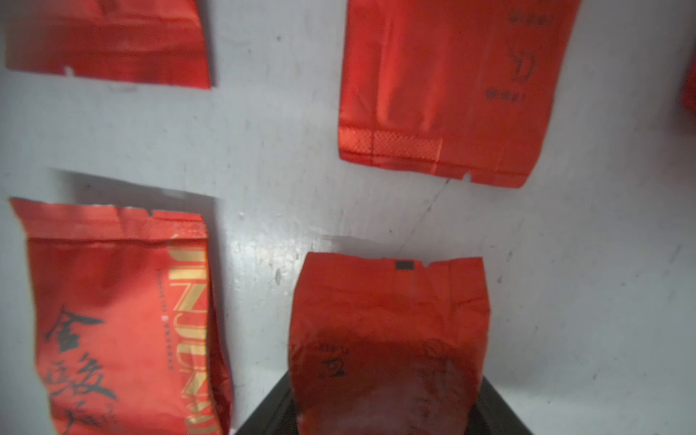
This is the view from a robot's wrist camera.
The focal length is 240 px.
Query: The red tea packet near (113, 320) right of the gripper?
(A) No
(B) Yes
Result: (A) No
